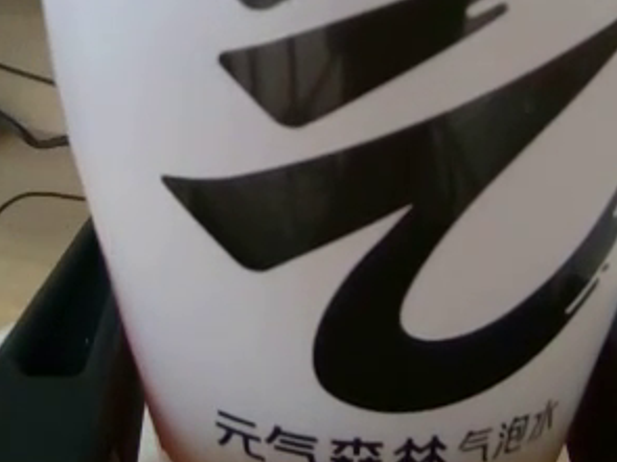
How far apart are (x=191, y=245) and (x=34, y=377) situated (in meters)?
0.03

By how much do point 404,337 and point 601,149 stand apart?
0.96 inches

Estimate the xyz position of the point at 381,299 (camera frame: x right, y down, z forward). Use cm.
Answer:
(0.7, 0.6, 6.3)

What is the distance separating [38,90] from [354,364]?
0.48 meters

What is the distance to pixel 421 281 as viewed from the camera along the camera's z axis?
6.2cm

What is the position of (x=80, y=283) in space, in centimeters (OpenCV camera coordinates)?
(-3.2, 0.7, 9.7)

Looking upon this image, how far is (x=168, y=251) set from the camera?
65 millimetres

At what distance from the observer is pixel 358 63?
0.05 m

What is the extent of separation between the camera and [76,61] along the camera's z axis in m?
0.06

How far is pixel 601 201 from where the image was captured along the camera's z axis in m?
0.06

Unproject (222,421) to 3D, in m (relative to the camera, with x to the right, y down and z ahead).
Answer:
(-0.009, 0.021, 0.076)

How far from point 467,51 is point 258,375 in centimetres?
3.7

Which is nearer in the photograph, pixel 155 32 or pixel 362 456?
pixel 155 32

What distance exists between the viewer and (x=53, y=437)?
73mm

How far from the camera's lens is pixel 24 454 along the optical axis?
71 millimetres

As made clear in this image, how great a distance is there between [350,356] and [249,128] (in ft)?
0.08

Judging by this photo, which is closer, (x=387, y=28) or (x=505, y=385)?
(x=387, y=28)

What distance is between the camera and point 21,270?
1.144 ft

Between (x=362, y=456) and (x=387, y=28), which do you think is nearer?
(x=387, y=28)

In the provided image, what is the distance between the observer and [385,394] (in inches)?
2.72

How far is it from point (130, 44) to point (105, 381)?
4.3cm
